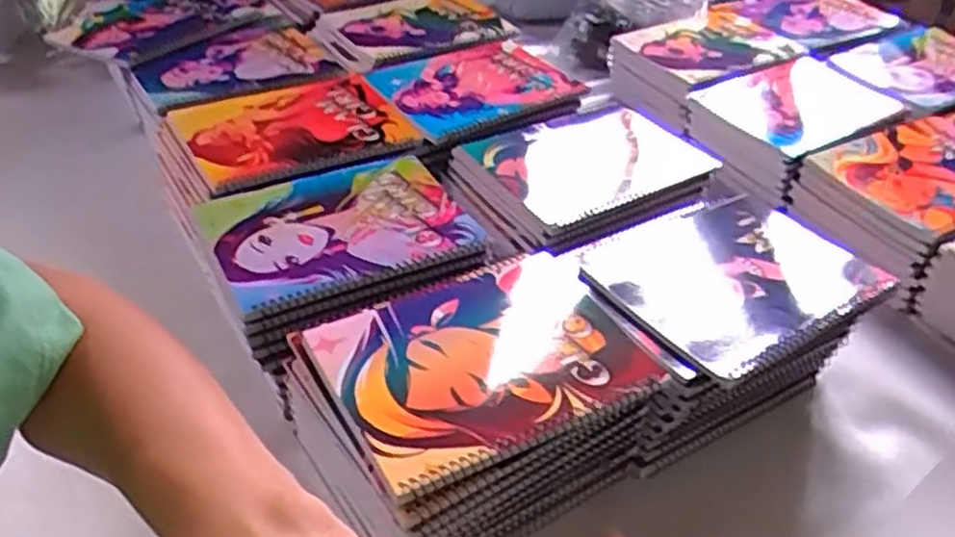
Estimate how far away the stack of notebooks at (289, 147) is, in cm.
73.2
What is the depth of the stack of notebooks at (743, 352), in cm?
61.5
